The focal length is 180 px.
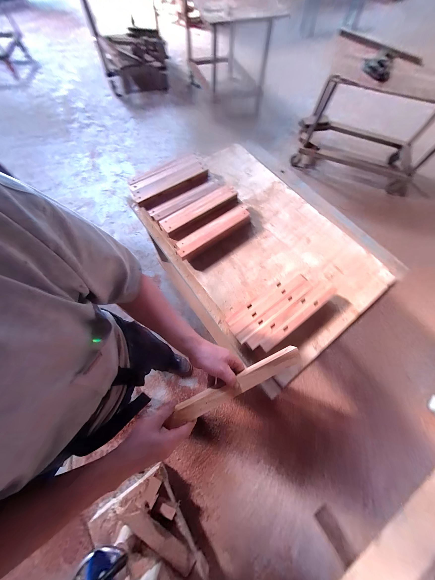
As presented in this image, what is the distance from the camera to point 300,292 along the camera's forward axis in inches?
24.91

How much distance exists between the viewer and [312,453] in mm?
1000

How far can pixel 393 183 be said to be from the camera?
1709mm

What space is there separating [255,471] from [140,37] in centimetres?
348.5

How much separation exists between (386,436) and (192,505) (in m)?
1.283

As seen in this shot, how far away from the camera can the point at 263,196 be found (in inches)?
32.50

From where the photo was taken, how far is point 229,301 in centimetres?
66.2

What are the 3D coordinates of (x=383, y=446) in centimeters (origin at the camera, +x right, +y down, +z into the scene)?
(108.0, 101.8, 119.6)

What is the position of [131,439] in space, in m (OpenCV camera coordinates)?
(-0.150, 0.260, 0.320)

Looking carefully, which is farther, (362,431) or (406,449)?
(362,431)

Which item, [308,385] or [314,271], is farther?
[308,385]

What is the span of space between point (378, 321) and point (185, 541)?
1775 millimetres

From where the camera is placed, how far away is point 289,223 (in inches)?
30.59

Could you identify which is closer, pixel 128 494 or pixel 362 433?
pixel 128 494

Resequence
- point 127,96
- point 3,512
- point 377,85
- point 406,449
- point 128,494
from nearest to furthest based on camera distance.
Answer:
point 3,512 < point 128,494 < point 406,449 < point 377,85 < point 127,96

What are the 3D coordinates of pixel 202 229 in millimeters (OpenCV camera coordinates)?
(-56, -223, 679)

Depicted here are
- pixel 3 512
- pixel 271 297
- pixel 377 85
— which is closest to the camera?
pixel 3 512

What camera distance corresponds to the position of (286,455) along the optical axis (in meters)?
1.028

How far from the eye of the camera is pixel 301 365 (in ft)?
1.904

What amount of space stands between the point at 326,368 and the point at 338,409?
0.255 meters

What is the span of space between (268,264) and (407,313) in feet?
4.622

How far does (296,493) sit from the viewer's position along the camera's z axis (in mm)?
965

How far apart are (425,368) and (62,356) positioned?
191.9cm
